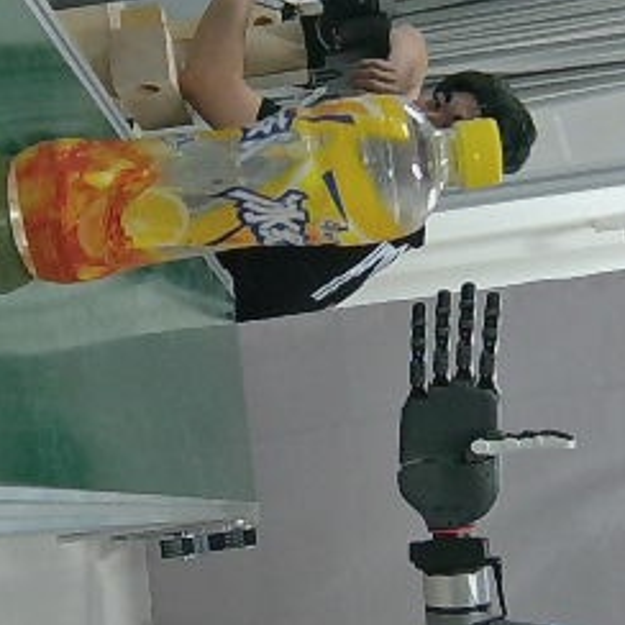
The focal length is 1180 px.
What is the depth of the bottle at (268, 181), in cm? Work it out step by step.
Real size ≈ 22.3 cm
Edge pixels: (10, 215), (500, 151)
Size in the image = √((500 - 10)² + (215 - 151)²) = 494 px
Depth = focal length × real size / size in the image = 1180 × 22.3 / 494 = 53.3 cm
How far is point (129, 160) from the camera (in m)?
0.53
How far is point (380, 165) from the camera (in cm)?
50.7
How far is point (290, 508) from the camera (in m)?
1.66
